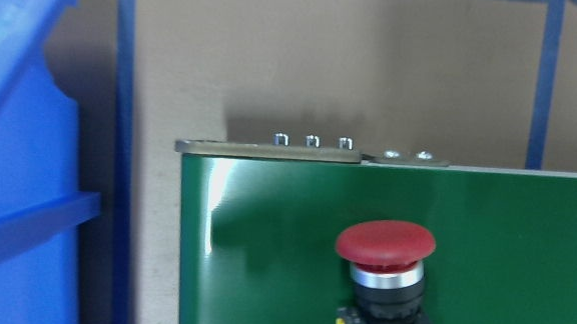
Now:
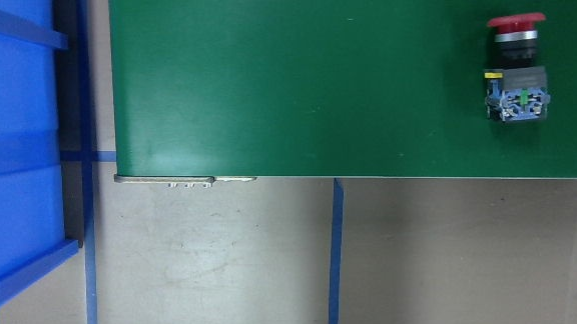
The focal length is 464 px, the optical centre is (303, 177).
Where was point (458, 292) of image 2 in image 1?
out of view
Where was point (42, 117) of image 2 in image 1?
out of view
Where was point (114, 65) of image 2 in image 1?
[185, 288]
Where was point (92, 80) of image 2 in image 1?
[134, 257]
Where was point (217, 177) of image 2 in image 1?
out of view
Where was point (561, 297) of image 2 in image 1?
out of view
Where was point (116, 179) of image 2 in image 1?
out of view
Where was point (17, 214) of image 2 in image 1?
out of view
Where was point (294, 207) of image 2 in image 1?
out of view
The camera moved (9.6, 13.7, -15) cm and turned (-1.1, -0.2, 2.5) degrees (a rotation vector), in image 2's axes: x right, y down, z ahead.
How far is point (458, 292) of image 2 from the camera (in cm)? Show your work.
In image 1: out of view, so can't triangulate
Estimated depth ≈ 46.7 cm
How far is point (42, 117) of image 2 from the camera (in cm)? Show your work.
In image 1: out of view, so can't triangulate
Estimated depth ≈ 39.9 cm
